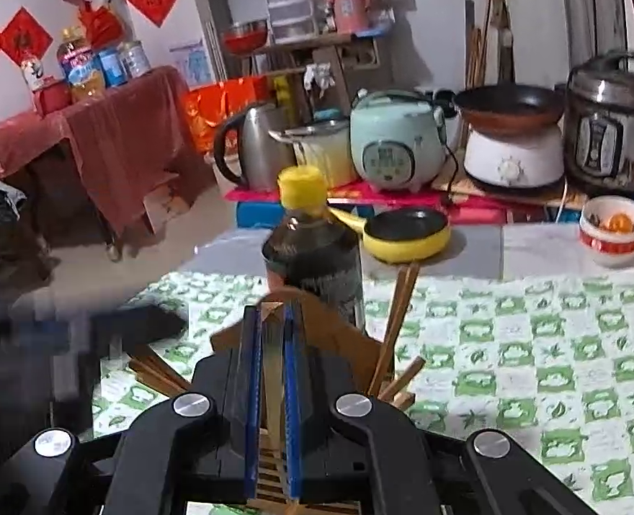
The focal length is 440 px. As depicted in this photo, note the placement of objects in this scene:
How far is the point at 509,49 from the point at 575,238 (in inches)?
65.21

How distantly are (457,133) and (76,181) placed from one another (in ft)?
6.526

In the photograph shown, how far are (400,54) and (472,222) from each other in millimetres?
1744

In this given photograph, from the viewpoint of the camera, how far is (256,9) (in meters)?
2.310

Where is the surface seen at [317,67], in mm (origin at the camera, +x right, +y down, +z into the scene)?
(13, -881, 1935)

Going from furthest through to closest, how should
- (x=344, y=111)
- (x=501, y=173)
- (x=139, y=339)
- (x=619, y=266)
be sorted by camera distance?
(x=344, y=111) → (x=501, y=173) → (x=619, y=266) → (x=139, y=339)

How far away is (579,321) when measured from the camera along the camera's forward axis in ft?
1.607

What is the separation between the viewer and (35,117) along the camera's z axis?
5.014 feet

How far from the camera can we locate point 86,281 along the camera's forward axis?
1814 mm

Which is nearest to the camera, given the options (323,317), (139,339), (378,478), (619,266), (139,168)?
(378,478)

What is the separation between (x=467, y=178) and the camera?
945mm

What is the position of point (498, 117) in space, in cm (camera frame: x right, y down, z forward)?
(34.8, -25.3, 75.6)

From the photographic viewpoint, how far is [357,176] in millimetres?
1064

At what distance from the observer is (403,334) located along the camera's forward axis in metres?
0.548

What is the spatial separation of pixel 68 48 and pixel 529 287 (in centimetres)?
190.8

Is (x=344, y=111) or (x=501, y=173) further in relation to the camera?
(x=344, y=111)

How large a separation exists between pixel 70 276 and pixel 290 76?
1451 mm

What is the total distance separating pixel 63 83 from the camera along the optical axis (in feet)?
4.916

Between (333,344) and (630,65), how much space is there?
89.5cm

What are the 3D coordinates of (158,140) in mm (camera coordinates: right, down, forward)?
(-761, -558, 1982)

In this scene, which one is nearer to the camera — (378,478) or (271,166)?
(378,478)

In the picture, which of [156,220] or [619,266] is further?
[156,220]

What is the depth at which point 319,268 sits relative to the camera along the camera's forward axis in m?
0.313
